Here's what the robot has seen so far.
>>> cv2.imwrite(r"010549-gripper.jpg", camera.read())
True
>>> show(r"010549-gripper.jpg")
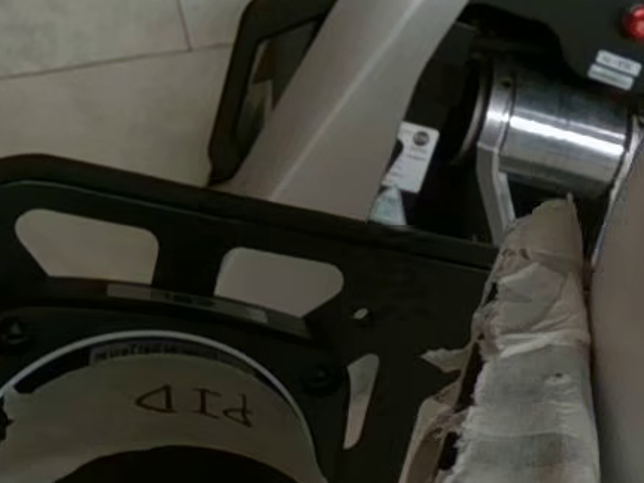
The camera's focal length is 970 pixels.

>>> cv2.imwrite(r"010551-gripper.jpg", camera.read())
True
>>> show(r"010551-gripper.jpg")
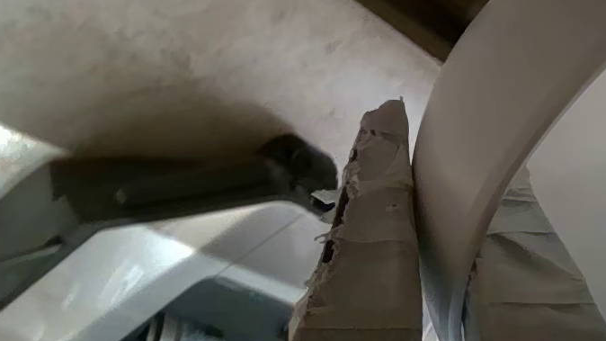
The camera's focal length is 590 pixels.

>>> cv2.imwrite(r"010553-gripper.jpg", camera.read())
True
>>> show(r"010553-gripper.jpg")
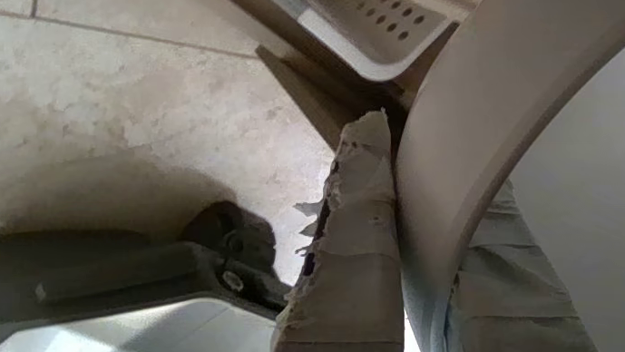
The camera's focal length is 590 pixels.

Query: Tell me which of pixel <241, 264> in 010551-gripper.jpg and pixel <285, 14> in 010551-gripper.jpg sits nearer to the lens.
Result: Pixel <241, 264> in 010551-gripper.jpg.
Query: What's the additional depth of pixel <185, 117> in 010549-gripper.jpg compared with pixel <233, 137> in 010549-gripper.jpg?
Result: Roughly 20.1 cm.
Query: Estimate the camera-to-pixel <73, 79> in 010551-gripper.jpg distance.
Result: Roughly 63.2 cm.
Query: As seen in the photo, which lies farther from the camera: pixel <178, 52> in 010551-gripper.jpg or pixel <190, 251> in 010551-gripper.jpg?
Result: Pixel <178, 52> in 010551-gripper.jpg.
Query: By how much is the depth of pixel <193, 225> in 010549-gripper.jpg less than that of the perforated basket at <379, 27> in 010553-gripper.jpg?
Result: 16.6 cm.
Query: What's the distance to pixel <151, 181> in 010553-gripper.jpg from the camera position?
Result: Roughly 69.5 cm.
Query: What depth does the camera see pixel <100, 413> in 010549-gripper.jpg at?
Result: Roughly 21.3 cm.
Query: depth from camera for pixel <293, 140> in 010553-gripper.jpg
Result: Roughly 73.3 cm.
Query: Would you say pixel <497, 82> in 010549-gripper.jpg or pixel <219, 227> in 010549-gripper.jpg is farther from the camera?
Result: Pixel <497, 82> in 010549-gripper.jpg.
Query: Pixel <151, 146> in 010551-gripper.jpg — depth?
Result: Roughly 69.7 cm.
